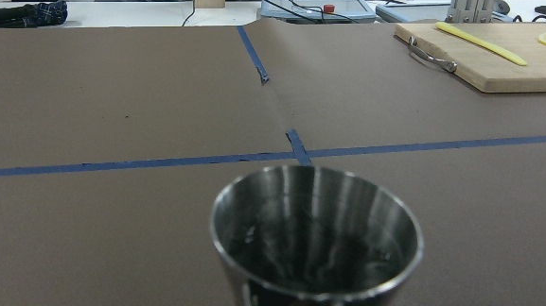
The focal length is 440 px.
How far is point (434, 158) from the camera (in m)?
0.355
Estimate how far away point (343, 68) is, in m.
0.543
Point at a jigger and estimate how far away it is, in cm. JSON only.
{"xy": [315, 243], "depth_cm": 13.1}
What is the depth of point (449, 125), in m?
0.410
